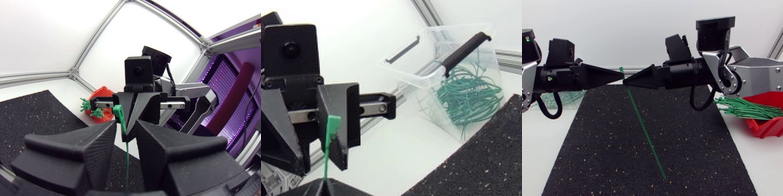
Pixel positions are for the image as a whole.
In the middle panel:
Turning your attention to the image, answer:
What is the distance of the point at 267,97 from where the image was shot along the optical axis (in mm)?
142

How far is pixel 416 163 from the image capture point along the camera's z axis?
0.507 m

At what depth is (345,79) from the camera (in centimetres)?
74.2

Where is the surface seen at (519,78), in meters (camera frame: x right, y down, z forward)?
(0.318, -0.052, 0.538)

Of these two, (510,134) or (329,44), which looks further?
(329,44)

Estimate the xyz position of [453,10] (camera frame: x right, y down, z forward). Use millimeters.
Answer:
(199, -264, 697)

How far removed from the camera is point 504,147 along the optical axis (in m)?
0.391

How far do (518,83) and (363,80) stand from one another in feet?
1.510

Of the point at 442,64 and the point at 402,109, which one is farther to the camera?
the point at 402,109

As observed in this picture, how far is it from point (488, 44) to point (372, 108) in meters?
0.325

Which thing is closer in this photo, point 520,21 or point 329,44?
point 520,21

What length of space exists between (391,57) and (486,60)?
0.264 metres

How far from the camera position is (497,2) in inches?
20.52

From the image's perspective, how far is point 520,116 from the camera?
1.391ft

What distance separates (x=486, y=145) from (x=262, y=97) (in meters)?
0.392

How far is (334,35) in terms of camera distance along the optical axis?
0.701m

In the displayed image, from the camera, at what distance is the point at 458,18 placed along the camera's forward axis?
709mm

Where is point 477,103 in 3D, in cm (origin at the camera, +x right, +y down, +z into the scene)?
(18.3, 0.8, 49.1)

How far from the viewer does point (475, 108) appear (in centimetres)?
48.8

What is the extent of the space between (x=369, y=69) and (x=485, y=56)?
0.399 metres

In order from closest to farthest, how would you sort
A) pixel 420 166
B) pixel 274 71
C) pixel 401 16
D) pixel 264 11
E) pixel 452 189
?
1. pixel 274 71
2. pixel 452 189
3. pixel 420 166
4. pixel 264 11
5. pixel 401 16

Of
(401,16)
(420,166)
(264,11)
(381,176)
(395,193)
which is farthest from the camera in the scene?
(401,16)

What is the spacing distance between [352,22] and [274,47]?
0.562 m
